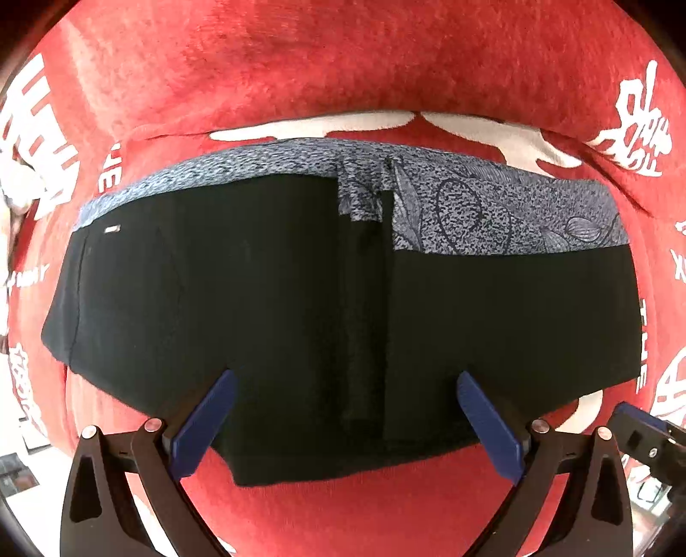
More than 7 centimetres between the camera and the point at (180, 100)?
yep
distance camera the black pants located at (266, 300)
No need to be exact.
13 centimetres
